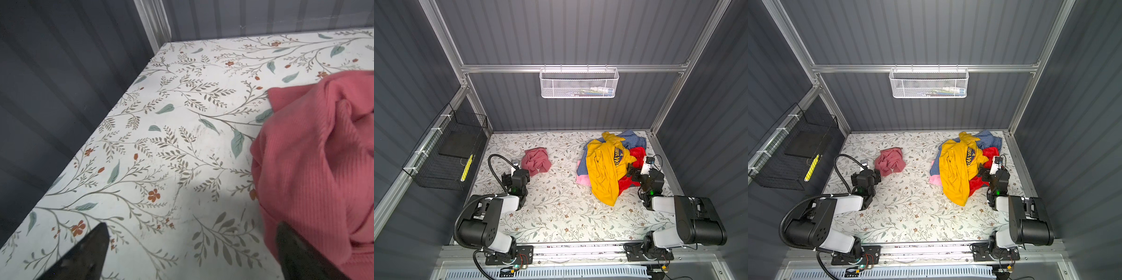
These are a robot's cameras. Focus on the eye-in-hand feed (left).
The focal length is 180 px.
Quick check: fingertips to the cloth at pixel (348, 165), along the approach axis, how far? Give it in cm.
1.9 cm
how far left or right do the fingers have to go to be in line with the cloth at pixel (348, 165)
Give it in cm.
Right 9.0 cm
